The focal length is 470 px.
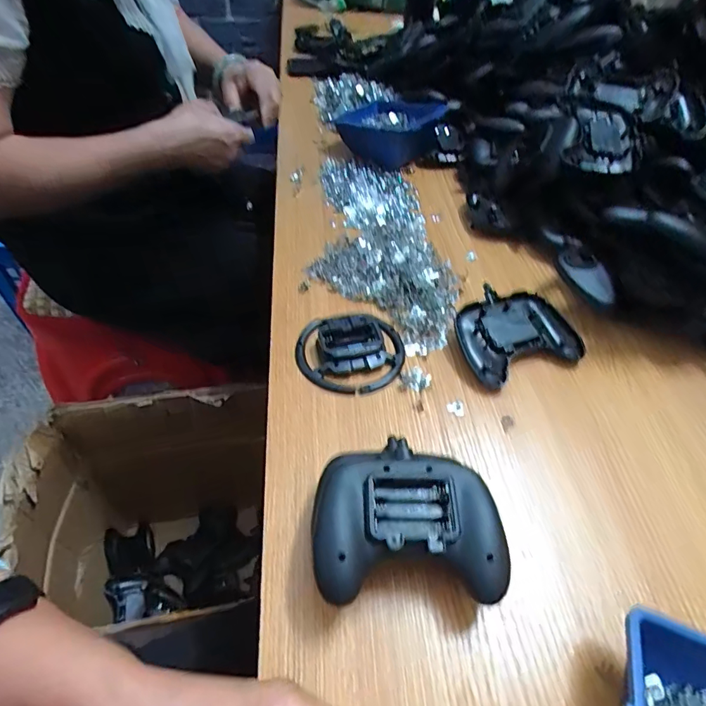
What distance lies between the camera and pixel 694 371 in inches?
18.31

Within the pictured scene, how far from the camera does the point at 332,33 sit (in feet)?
3.669

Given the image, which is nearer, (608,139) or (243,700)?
(243,700)

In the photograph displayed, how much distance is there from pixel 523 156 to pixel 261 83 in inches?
13.85

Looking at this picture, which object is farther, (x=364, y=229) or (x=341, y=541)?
(x=364, y=229)

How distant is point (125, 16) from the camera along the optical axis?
50.1cm

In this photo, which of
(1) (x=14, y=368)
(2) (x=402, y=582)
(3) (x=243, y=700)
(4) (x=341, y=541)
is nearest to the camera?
(3) (x=243, y=700)

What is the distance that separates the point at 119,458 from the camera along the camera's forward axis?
0.828 meters

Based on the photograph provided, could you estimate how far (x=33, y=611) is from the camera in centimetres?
26.2

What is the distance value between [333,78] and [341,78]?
15 mm

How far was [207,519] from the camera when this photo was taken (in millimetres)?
1027

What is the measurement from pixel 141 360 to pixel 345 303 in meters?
0.451

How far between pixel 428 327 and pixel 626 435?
0.658 feet

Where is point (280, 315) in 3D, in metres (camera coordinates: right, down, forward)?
(-0.076, -0.039, 0.489)

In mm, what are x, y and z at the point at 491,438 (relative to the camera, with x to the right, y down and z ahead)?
(118, 74, 401)

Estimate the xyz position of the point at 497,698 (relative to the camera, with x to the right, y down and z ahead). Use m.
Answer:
(0.088, 0.209, 0.283)

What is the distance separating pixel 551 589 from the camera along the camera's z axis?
32.9 centimetres

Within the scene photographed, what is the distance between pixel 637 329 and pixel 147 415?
698 millimetres

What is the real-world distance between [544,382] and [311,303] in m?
0.247

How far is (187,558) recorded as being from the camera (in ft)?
3.248

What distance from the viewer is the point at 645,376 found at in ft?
1.516

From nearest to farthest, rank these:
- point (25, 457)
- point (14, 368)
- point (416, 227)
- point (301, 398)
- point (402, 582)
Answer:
point (402, 582) < point (301, 398) < point (416, 227) < point (25, 457) < point (14, 368)

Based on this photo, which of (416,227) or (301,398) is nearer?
(301,398)
